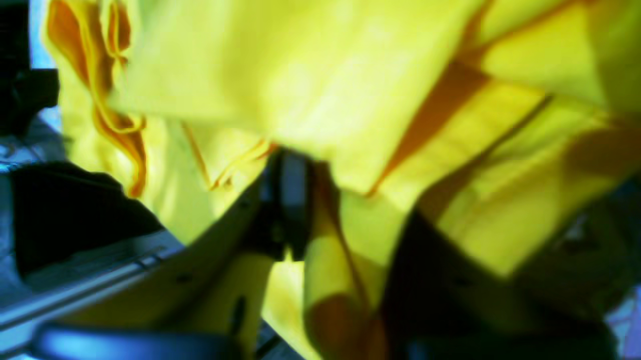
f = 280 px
Looking through the camera, the point at (242, 233) is about 73 mm away.
When the point at (235, 240) and the point at (295, 180) are compared by camera distance, the farther is the point at (295, 180).
The point at (223, 252) is at a depth of 66 mm.
